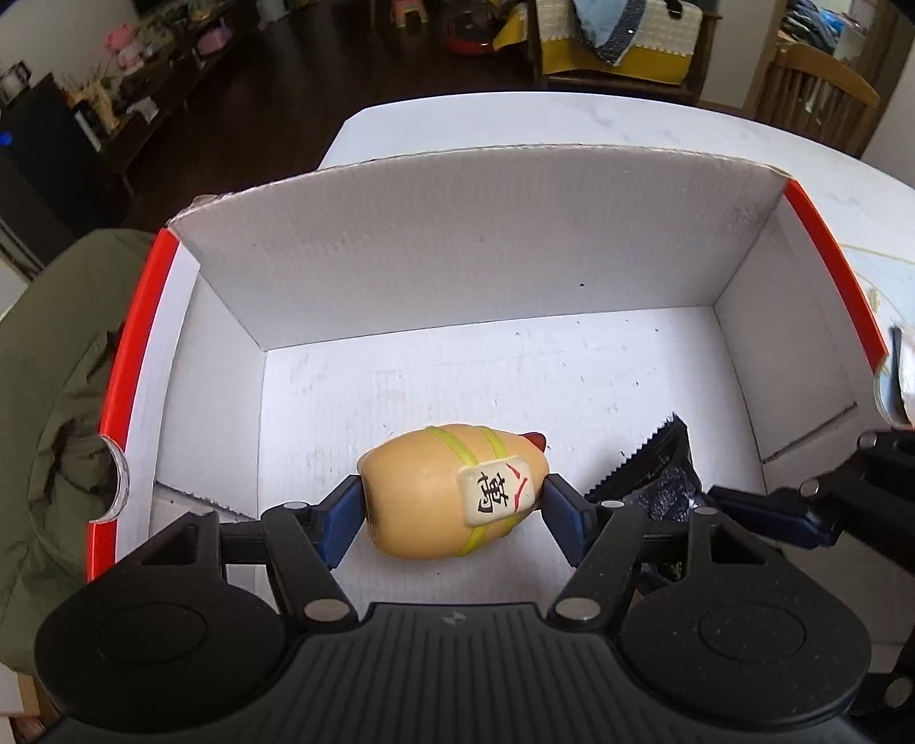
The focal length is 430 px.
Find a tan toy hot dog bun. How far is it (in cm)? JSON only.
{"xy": [449, 489], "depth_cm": 13.0}
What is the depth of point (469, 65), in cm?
175.3
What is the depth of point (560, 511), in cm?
12.2
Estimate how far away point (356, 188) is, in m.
0.151
